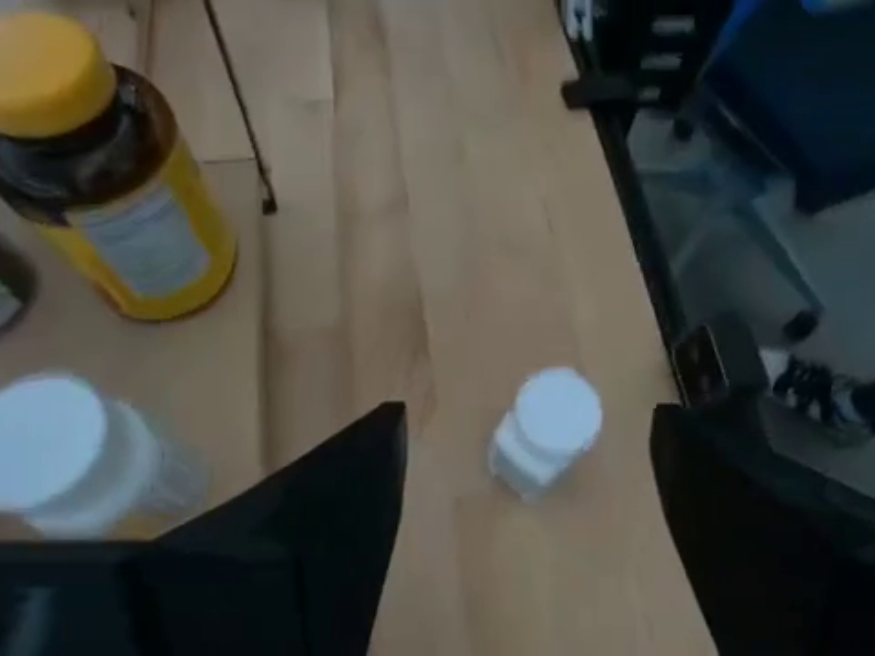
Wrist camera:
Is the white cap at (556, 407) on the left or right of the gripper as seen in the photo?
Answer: right
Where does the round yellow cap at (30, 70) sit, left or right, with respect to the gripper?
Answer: left
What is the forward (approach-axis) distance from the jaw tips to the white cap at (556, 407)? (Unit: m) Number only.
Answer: 0.143
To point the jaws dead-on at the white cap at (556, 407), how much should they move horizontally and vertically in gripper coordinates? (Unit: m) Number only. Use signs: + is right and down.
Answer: [0.022, 0.067]
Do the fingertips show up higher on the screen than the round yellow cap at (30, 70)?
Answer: no
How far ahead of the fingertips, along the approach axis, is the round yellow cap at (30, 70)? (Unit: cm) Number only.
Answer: 11.8
